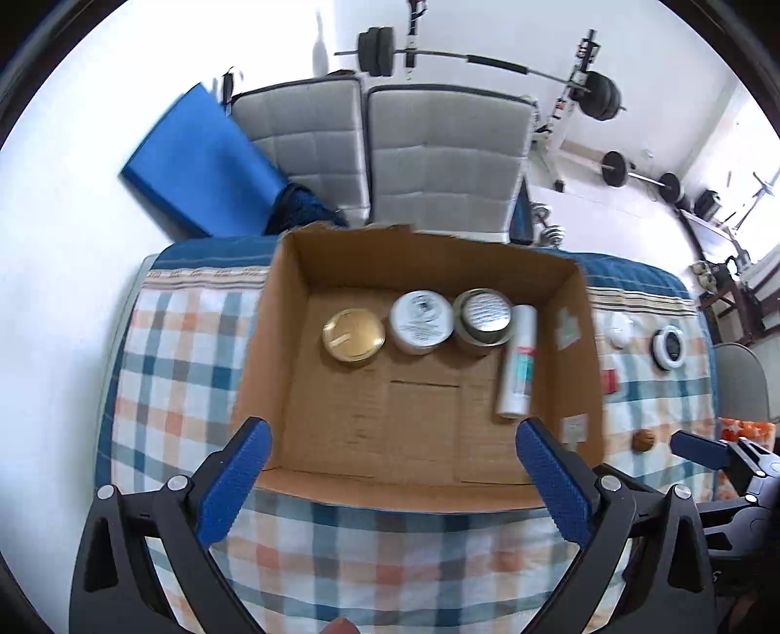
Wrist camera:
Which half of a mirrored copy of this photo contains the white tube, left or right?
Answer: Left.
If this photo were flipped top-to-bottom, on which side of centre would the white tube be: left or right?
Answer: Right.
